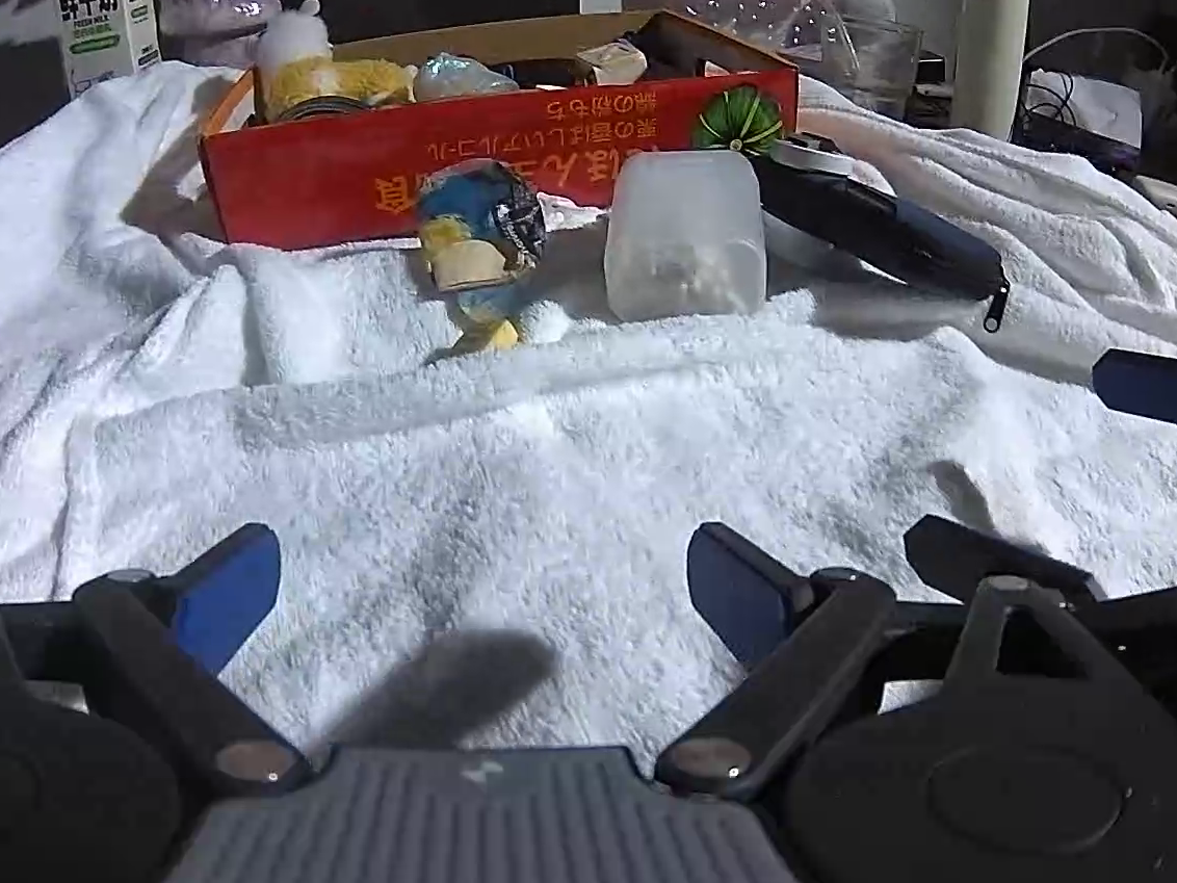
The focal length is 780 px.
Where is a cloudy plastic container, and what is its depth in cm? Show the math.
Pixel: (687, 235)
Endpoints: (679, 152), (688, 315)
Size in pixels = sqrt((688 - 679)**2 + (315 - 152)**2) = 163 px
Real size ~ 6.6 cm
Depth = focal length * real size / size in pixels = 780 * 6.6 / 163 = 31.6 cm
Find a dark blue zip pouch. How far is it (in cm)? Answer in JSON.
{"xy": [880, 230], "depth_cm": 28.2}
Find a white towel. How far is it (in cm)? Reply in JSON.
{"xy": [495, 459], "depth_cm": 24.9}
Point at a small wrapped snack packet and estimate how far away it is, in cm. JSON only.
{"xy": [485, 240], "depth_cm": 33.6}
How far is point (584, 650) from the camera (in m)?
0.18
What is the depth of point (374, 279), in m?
0.34
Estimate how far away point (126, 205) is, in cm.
43.2
